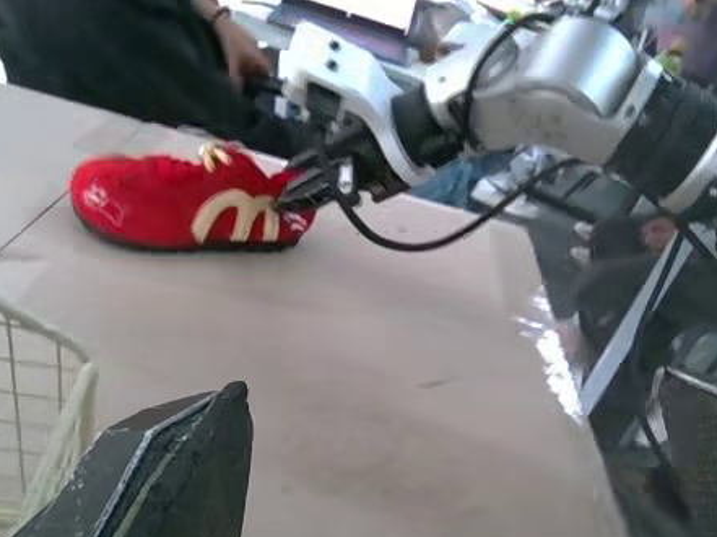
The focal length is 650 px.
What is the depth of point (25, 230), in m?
0.410
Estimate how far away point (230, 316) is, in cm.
39.5
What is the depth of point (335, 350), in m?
0.395
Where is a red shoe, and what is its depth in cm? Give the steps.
Location: (155, 204)
Edge pixels: (72, 200), (275, 197)
Apparent span = sqrt((275 - 72)^2 + (200 - 197)^2) = 203 px
True span: about 13.0 cm
Distance = focal length * true span / apparent span = 650 * 13.0 / 203 = 41.6 cm
